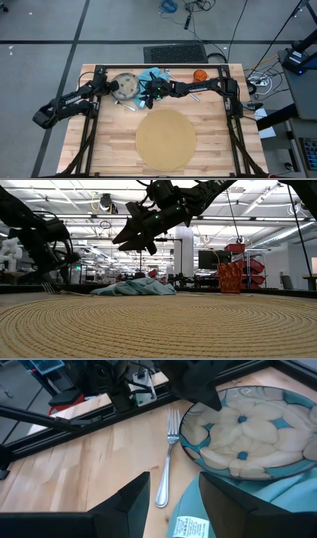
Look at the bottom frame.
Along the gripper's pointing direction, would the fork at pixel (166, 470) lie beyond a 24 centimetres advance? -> Nope.
